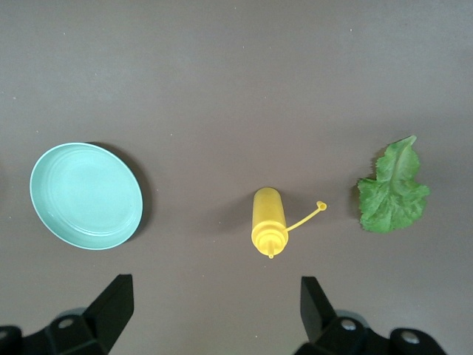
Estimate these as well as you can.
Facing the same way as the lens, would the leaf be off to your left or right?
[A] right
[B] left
[A] right

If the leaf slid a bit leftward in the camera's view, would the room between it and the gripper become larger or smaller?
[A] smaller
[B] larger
[A] smaller

